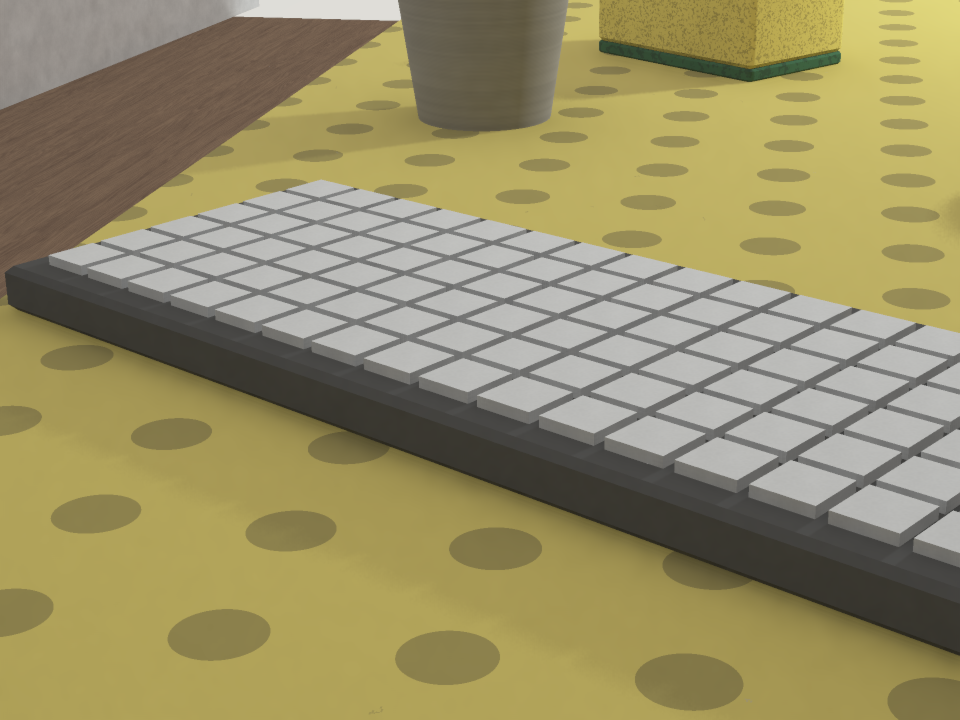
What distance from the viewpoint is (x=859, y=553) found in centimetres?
33.8

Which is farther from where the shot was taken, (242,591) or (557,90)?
(557,90)

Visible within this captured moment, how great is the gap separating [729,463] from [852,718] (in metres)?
0.076

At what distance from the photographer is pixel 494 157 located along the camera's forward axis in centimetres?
68.6

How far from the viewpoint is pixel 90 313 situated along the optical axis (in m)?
0.491

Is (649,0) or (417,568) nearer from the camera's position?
(417,568)

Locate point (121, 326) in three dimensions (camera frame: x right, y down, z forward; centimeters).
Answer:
(-10.0, -0.9, 48.3)

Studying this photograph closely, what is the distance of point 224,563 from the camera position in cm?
36.7

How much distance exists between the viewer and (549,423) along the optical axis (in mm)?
395

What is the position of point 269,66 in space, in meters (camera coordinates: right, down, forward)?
(-0.582, -0.812, 4.797)

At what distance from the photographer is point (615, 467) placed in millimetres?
376

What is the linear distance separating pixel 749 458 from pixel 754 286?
11.7 centimetres

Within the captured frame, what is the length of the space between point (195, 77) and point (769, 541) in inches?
175.98

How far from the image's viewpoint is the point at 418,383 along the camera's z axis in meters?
0.424

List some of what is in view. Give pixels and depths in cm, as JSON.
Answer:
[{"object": "sponge", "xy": [725, 35], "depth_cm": 81.5}]

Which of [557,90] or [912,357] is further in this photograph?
[557,90]

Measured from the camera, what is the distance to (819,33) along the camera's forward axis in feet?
2.732

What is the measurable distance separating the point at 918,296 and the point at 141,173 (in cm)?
334.4
